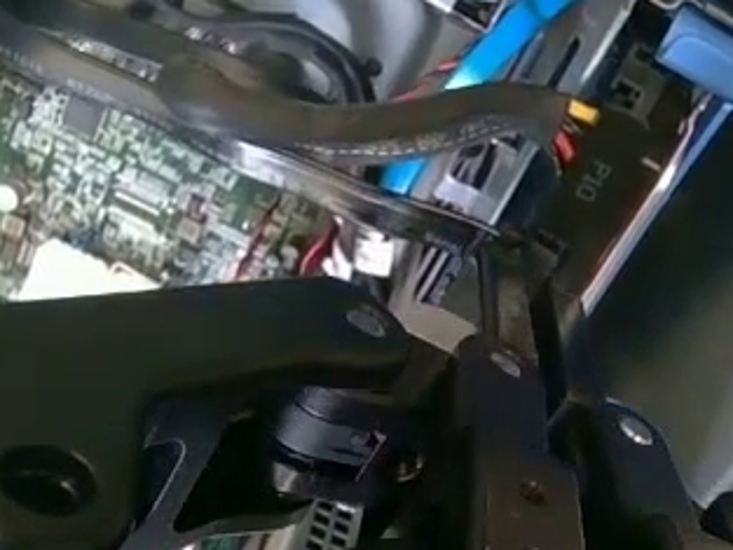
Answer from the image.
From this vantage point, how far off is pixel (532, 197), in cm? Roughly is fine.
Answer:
around 16cm
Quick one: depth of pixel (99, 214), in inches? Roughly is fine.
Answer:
around 12in
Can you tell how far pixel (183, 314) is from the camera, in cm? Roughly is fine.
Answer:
around 10cm
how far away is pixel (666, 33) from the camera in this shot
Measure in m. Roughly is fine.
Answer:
around 0.14m
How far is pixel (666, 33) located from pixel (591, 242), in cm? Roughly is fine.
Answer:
around 4cm
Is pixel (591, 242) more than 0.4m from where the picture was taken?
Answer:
nope
